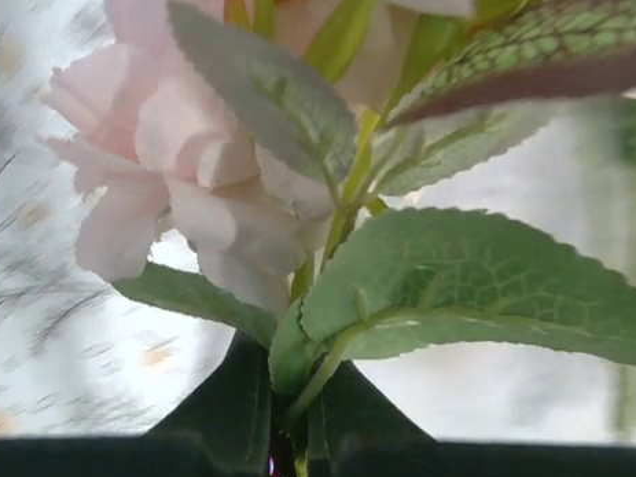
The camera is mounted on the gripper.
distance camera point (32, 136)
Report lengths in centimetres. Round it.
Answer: 26 centimetres
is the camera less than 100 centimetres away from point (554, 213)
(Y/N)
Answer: Y
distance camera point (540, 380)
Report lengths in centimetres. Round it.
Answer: 45 centimetres
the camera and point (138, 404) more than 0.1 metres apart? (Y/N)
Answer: Y
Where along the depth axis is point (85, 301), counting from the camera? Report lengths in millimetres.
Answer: 275 millimetres
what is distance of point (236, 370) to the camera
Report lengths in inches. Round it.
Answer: 4 inches
